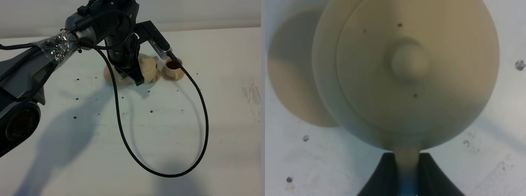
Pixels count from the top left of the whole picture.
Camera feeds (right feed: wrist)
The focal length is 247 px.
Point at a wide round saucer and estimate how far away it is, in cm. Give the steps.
Position in the image: (293, 81)
Endpoints: (291, 17), (306, 121)
Size in the image = √((306 - 291)² + (121 - 17)²) = 105 px
Actual size ≈ 10.0 cm
Distance = focal length × actual size / size in the image = 247 × 10.0 / 105 = 23.5 cm
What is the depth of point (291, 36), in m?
0.232
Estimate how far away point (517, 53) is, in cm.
20.4
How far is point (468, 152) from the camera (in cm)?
23.4
